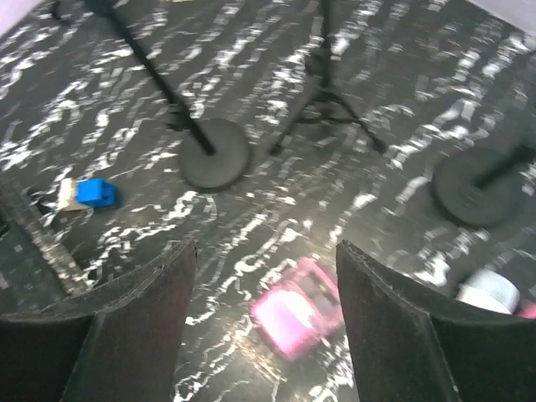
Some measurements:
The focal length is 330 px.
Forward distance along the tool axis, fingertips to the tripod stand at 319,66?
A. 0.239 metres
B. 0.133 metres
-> A. 0.239 metres
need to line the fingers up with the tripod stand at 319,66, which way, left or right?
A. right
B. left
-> A. right
